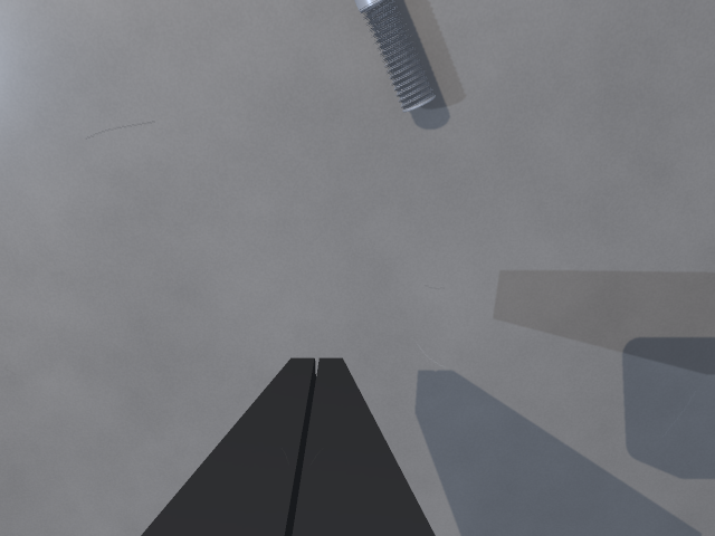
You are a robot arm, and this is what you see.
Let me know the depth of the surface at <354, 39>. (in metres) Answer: Roughly 0.155 m from the viewpoint.
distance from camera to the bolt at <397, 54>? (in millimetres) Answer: The depth is 145 mm.
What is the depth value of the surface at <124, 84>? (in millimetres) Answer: Around 159 mm.
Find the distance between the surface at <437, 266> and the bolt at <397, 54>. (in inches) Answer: Looks like 2.6 in.
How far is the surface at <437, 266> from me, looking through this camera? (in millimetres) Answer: Looks like 178 mm.
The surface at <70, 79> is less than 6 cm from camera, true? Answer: No.
